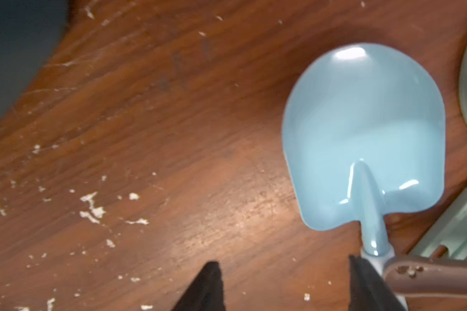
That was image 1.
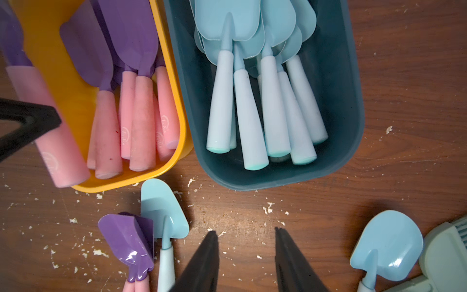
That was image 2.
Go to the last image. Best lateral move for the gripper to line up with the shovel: left.
